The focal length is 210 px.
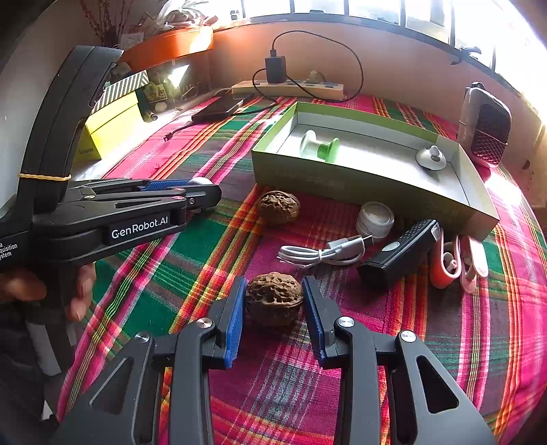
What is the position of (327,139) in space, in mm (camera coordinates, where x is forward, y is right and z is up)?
(238, 68, 111)

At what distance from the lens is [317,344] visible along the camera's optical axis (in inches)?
2.89

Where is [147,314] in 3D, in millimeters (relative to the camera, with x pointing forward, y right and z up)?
(119, -87, -59)

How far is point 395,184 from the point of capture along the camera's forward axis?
0.452ft

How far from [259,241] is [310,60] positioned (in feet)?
1.695

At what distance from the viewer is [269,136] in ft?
0.624

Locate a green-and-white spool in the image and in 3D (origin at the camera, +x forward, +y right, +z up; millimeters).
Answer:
[320,147], at (182, 44, 76)

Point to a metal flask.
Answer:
[485, 130]

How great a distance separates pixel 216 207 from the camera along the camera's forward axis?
0.178 meters

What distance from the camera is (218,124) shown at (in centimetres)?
30.0

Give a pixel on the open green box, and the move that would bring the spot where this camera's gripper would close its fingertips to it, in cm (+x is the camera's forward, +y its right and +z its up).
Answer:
[342, 185], offset (2.9, 5.5, 7.1)

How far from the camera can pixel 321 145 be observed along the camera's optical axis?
181 millimetres

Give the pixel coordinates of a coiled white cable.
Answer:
(325, 253)

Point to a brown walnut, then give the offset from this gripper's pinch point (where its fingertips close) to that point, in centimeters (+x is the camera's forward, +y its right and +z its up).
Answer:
(274,298), offset (-2.8, 0.0, 0.2)

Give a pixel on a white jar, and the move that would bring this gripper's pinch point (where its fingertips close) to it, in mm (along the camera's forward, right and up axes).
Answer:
(375, 219), offset (6, 71, 43)

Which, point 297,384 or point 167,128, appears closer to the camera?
point 297,384

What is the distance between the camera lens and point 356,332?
70 mm

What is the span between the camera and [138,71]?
0.309 m

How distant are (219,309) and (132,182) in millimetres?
127

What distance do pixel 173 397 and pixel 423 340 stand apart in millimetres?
136

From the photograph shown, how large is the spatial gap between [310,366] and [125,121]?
0.512 metres

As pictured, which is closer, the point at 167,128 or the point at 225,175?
the point at 225,175
